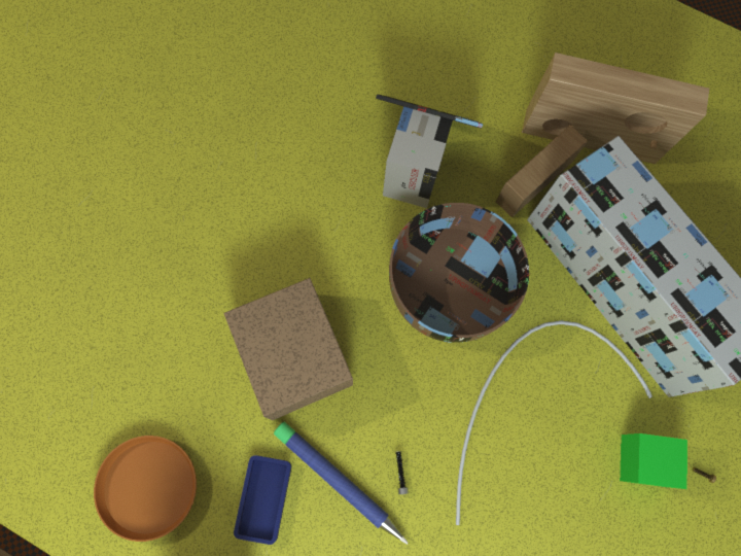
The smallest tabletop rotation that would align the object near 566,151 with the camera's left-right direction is 43 deg.
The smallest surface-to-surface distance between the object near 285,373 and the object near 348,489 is 0.5 centimeters.
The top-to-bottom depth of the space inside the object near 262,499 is 0.8 centimeters.
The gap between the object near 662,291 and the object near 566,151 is 1.2 centimeters.
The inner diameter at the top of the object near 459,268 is 11.7 centimeters.
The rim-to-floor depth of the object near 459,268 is 5.0 centimeters.
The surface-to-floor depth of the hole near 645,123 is 0.6 centimeters.
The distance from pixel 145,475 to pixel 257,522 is 10.5 centimeters.
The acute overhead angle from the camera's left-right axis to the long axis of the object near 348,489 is 40 deg.
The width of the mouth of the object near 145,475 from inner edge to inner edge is 8.3 centimeters.
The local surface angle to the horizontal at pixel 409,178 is 90 deg.
